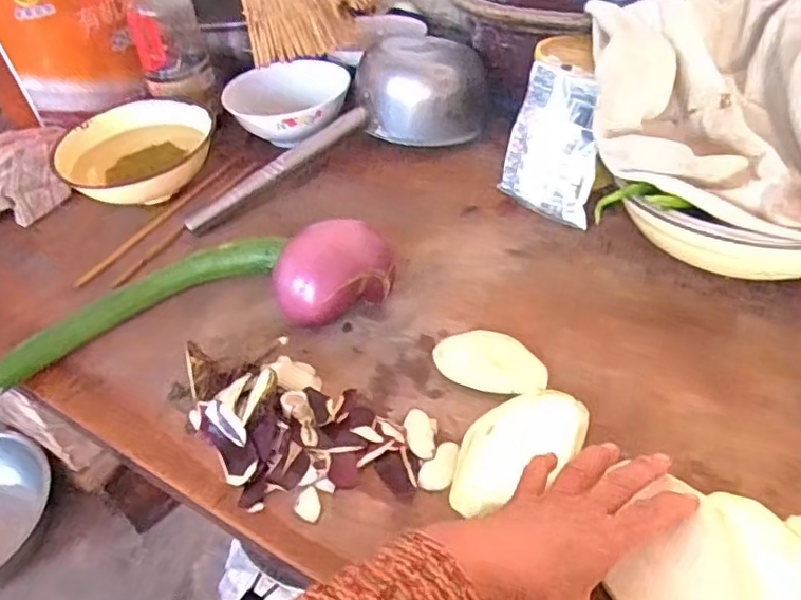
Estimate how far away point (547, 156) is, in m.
0.643
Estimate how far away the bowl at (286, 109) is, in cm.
83.2
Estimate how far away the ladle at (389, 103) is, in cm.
78.4
